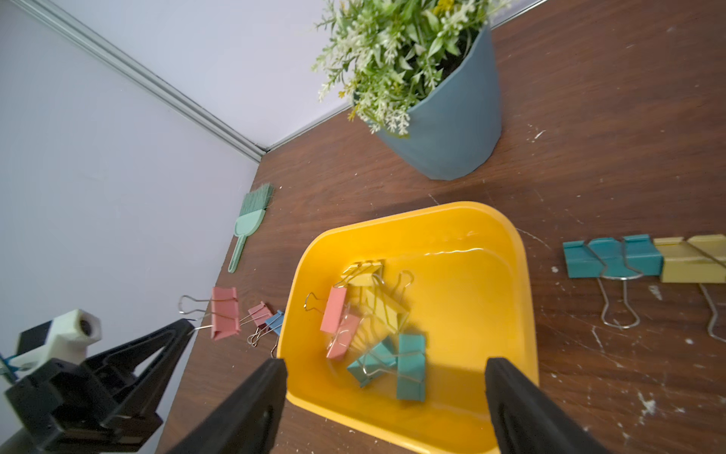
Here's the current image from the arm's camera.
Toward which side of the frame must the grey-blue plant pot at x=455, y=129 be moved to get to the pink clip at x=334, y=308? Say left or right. left
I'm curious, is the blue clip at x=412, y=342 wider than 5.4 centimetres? no
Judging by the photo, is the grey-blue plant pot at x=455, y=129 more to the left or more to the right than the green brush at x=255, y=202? right
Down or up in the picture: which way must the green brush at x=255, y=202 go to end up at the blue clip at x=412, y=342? down
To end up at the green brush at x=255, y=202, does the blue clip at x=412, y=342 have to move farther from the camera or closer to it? farther
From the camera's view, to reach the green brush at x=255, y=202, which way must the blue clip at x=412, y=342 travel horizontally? left
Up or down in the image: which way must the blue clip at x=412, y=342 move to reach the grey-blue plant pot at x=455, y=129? up
